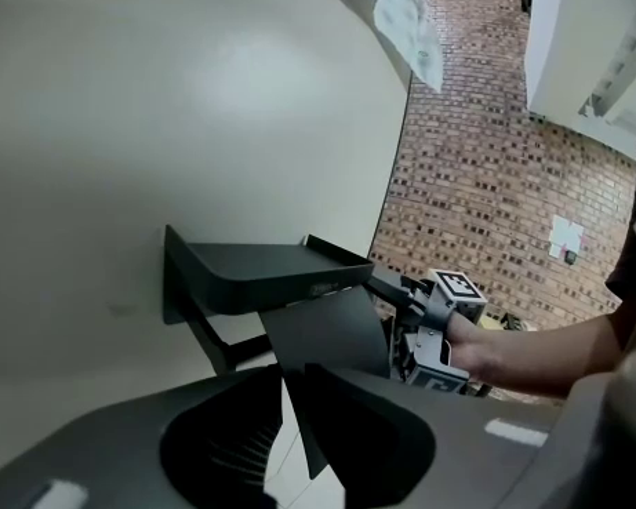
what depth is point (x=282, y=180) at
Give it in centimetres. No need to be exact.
20 cm.
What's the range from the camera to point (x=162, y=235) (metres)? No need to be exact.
0.13 m.
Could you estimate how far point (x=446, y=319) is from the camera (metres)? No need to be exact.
0.21 m.
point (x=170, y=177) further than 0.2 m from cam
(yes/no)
No.
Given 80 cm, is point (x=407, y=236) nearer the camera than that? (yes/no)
No.
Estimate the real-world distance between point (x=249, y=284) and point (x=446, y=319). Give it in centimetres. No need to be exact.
21 cm.
